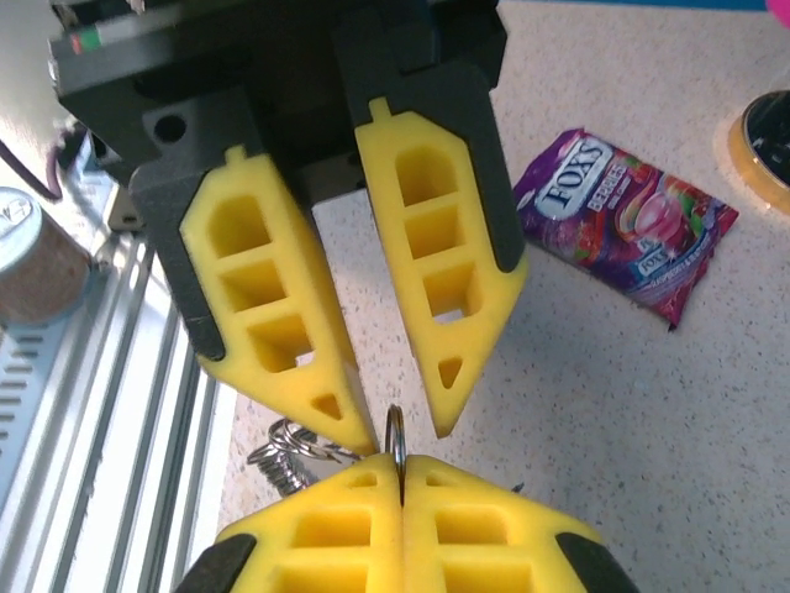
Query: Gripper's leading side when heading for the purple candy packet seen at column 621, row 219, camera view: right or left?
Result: right
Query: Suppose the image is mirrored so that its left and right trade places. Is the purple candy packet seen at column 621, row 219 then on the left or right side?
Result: left
